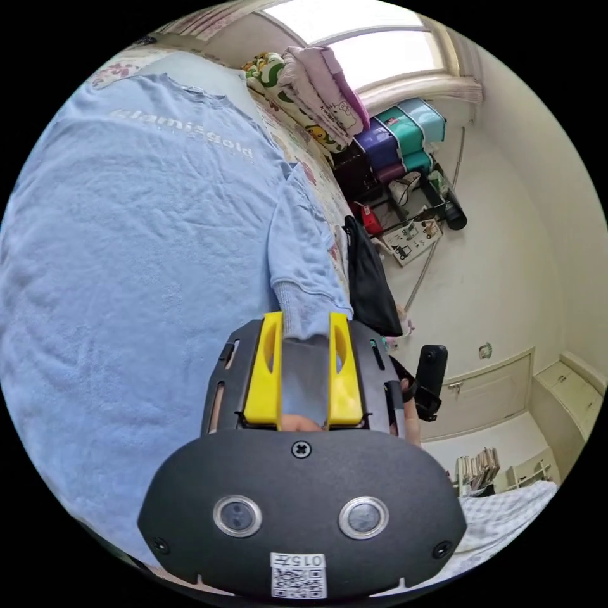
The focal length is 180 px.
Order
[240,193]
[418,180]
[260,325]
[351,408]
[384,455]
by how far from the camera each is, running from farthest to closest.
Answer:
[418,180], [240,193], [260,325], [351,408], [384,455]

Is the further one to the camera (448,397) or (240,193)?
(448,397)

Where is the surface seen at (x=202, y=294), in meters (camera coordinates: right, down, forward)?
(-0.092, -0.014, 0.143)

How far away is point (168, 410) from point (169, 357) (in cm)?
3.9

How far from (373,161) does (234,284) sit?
2022 mm

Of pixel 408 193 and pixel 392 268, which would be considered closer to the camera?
pixel 408 193

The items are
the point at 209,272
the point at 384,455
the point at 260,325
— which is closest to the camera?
the point at 384,455

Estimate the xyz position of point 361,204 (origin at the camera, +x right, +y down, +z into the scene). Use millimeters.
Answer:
(682, -1291, 1893)

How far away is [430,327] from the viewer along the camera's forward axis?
180.9 cm

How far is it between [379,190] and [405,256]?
2.840 ft

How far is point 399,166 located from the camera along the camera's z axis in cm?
137.3

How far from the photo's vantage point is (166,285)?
116mm

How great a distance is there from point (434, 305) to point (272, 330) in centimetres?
228.3

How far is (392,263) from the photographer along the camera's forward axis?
201.6cm

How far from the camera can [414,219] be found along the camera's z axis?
1545 mm

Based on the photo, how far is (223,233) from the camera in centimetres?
17.6

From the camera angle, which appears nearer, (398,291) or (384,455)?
(384,455)

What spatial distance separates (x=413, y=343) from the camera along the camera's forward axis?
1.921m

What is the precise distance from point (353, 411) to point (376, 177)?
7.355ft

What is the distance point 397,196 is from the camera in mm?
1554

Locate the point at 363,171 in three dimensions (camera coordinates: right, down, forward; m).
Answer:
(0.597, -1.411, 1.441)

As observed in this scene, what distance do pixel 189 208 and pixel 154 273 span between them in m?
0.083

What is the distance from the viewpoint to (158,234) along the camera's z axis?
113 mm
